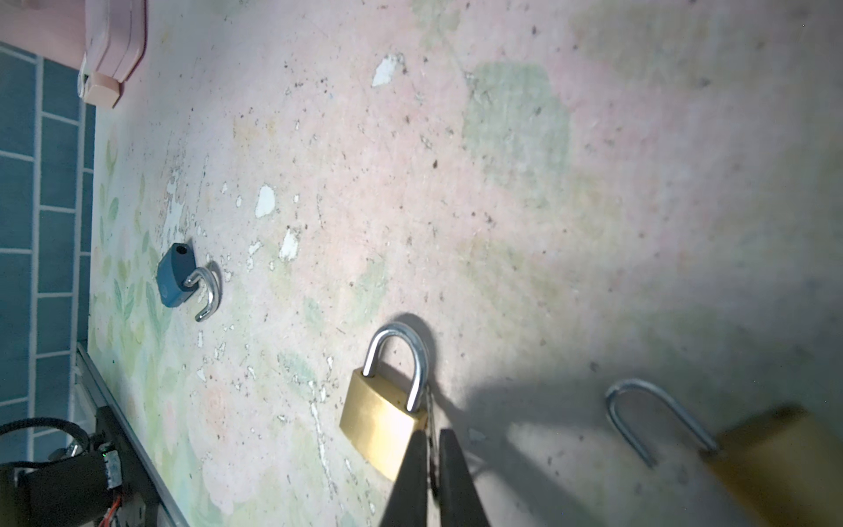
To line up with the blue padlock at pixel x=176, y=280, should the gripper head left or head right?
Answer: left
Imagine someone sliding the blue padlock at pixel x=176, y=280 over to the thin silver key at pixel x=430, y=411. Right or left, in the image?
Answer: right
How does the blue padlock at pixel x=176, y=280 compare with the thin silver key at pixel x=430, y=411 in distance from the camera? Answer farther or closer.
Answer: farther
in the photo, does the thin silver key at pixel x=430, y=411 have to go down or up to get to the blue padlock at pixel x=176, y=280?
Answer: up
